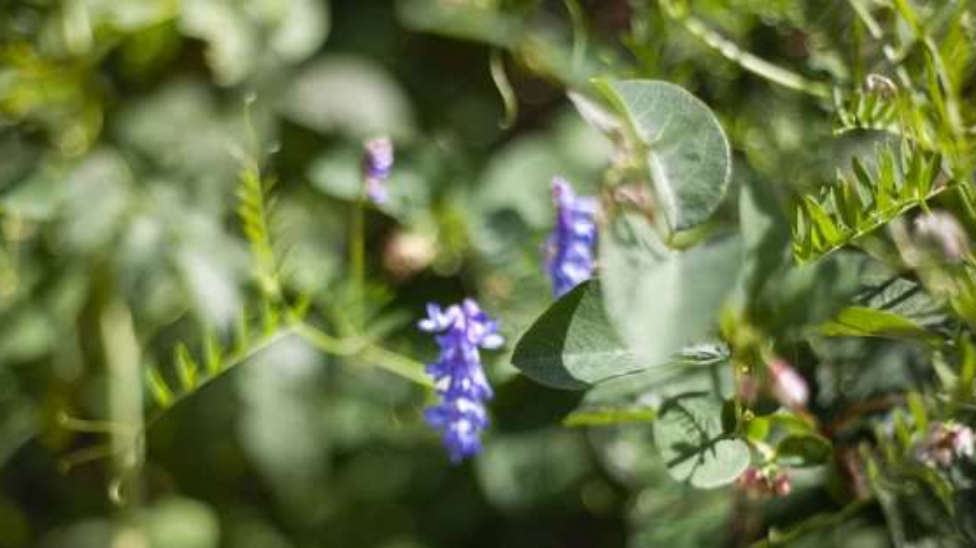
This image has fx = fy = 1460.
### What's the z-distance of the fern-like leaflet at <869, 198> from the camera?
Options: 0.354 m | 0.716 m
0.354 m

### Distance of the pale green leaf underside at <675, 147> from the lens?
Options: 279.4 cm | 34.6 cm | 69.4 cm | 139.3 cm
34.6 cm

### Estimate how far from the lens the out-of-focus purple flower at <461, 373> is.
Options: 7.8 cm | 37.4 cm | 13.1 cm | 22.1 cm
37.4 cm

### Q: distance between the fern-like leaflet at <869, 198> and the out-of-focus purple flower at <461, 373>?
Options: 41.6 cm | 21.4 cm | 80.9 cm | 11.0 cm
11.0 cm

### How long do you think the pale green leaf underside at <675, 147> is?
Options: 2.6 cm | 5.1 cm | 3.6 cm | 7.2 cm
3.6 cm

